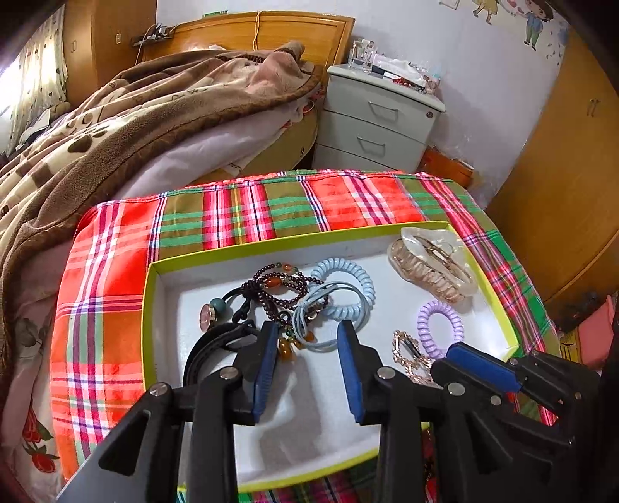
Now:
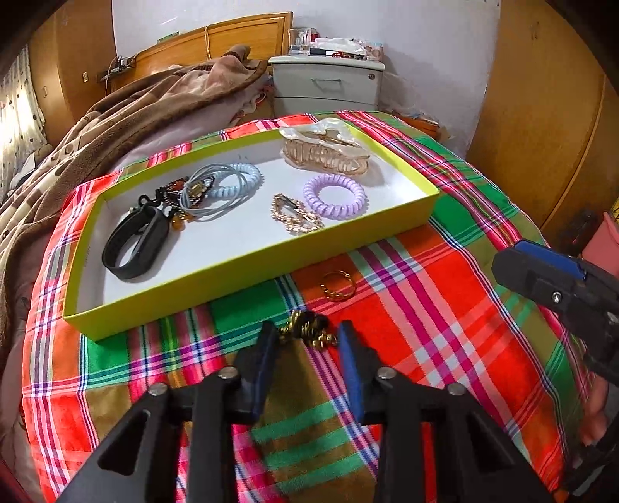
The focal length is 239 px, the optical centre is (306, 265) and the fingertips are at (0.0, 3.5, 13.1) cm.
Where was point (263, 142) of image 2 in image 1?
[372, 237]
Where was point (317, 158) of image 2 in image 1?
[431, 282]
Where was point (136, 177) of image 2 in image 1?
[206, 251]
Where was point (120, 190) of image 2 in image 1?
[180, 265]
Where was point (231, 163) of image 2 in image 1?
[337, 258]
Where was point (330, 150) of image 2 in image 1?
[448, 281]
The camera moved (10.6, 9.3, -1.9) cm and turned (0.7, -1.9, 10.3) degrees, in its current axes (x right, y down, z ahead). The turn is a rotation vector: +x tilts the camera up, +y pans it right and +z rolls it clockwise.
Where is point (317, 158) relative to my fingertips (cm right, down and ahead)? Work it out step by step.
Same point in image 1: (431, 282)
Lens distortion: too large to triangulate
Depth by eye ≈ 20.2 cm
Right of the camera ≈ 1.1 cm
Down from the camera ≈ -9.8 cm
From the fingertips = (right, down, depth) - fingertips = (1.1, -9.8, 20.2) - (0.0, 3.5, 13.1) = (1.1, -13.3, 7.1) cm
Is that point where the fingertips would close? no
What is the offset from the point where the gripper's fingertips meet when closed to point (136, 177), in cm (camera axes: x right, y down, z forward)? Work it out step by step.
Same point in image 1: (206, 251)
Lens distortion: too large to triangulate
Depth by eye ≈ 18.0 cm
Right of the camera ≈ -16.8 cm
Down from the camera ≈ -8.8 cm
From the fingertips = (right, down, depth) - fingertips = (-16.8, -8.8, 18.0) - (0.0, 3.5, 13.1) = (-16.8, -12.3, 4.9) cm
Is that point where the fingertips would close? no
